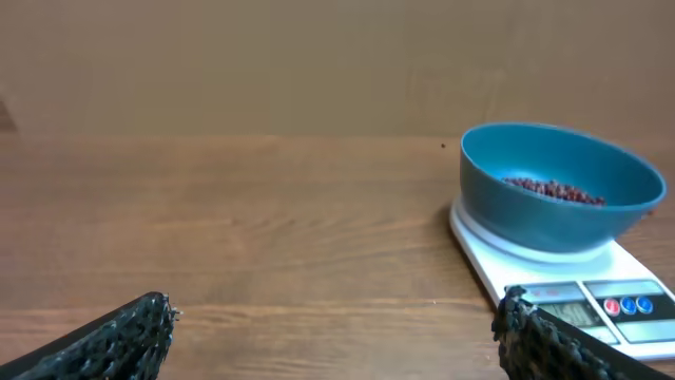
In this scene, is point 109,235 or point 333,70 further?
point 333,70

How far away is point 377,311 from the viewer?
29.0cm

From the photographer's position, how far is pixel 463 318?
0.940 ft

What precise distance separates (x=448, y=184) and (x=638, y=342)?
262mm

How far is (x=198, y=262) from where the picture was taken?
333 millimetres

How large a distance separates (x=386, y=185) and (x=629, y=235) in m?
0.285

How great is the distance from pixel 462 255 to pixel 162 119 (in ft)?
1.726

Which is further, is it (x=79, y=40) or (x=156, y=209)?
(x=79, y=40)

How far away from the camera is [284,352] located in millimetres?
256

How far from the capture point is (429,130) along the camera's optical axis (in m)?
0.622

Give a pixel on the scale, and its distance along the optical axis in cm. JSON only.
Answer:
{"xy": [575, 285], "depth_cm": 29.3}

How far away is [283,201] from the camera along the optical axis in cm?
42.7

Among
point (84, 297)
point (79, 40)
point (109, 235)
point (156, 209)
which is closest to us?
point (84, 297)

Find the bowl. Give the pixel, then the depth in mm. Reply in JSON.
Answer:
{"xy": [558, 211], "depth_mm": 259}

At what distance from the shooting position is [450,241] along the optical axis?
37.0 cm

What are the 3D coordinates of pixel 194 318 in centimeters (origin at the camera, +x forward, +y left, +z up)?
(27.9, 11.8, -10.4)

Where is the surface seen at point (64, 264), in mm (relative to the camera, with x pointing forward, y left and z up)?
(325, 263, -70)

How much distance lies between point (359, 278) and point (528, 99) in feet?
1.596

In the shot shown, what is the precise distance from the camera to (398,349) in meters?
0.260
